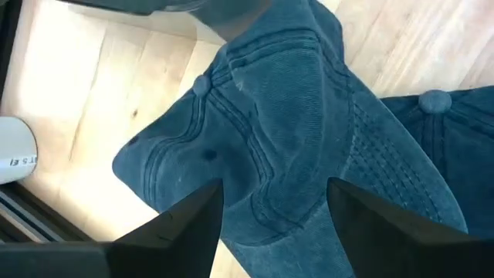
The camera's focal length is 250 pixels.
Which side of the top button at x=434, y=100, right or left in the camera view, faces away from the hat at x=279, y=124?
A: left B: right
B
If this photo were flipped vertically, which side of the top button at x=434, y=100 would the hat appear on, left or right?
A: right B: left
B
